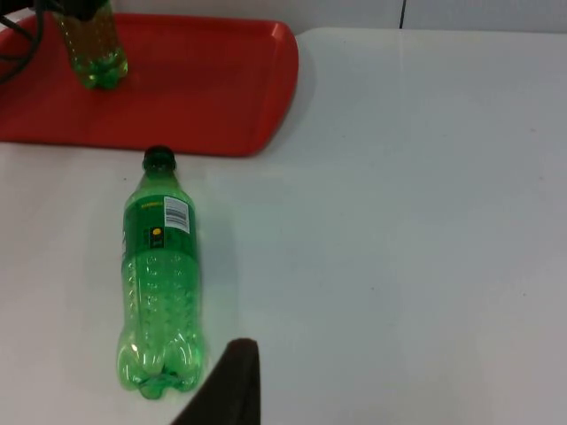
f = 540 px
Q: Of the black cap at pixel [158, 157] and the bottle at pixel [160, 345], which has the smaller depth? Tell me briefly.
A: The bottle, I think.
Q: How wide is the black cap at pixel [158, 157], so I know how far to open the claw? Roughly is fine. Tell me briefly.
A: Best guess: 3 centimeters.
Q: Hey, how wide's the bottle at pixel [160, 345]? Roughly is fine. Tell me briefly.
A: 6 centimeters wide.
